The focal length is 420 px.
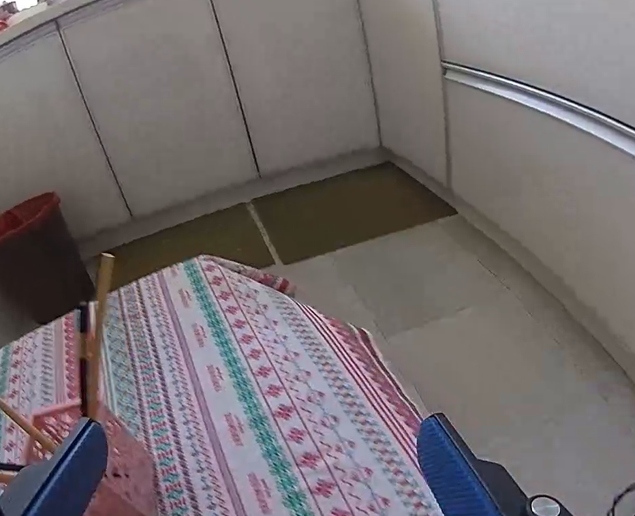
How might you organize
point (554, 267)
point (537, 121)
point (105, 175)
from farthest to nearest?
point (105, 175), point (554, 267), point (537, 121)

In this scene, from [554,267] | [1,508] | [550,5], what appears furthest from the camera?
[554,267]

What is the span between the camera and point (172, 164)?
3.721 ft

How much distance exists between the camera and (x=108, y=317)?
1.622 ft

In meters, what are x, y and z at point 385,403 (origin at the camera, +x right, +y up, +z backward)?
(0.062, -0.126, -0.353)

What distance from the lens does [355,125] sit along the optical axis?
1256 millimetres

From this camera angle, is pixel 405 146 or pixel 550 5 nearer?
pixel 550 5

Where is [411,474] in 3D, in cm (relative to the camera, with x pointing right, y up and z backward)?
(7.8, -16.4, -29.0)

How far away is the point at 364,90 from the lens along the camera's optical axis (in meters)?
1.201

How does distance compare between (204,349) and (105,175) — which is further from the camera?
(105,175)

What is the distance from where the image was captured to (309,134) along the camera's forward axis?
1229 mm

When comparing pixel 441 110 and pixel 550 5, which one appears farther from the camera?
pixel 441 110

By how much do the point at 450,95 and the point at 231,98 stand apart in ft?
1.914

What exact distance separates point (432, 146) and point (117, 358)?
878mm

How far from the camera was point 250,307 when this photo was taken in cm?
49.1

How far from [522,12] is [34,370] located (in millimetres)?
897

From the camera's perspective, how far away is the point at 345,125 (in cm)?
124.8

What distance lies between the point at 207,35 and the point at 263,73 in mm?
189

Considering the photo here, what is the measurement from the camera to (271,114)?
1155mm

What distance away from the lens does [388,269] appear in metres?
0.930

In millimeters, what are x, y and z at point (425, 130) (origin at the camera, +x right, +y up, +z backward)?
(278, 326, -1016)

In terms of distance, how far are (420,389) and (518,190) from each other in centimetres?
42.3

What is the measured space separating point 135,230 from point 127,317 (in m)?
0.793
